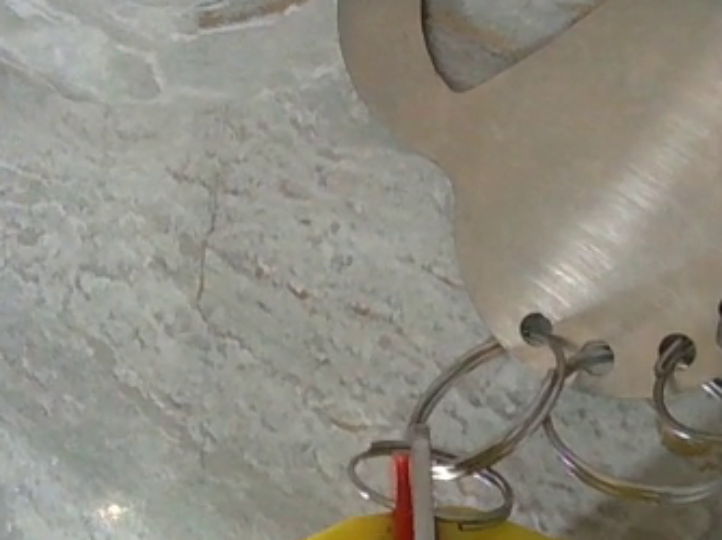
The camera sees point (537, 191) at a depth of 11.0 cm.
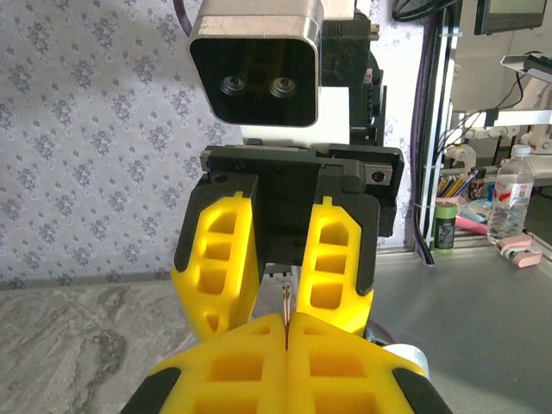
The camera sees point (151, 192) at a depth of 72.8 cm.
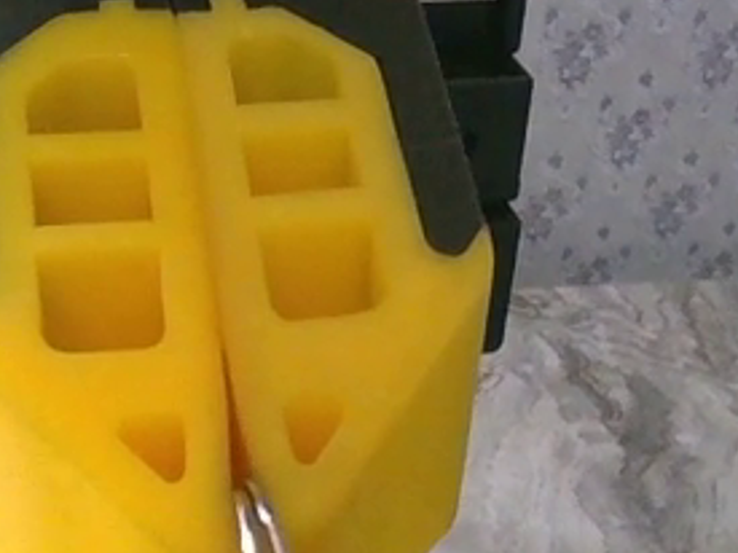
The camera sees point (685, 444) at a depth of 66.7 cm.
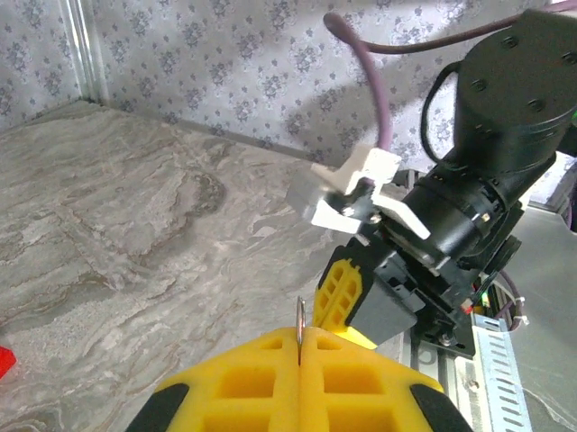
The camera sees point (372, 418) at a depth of 5.9 cm.
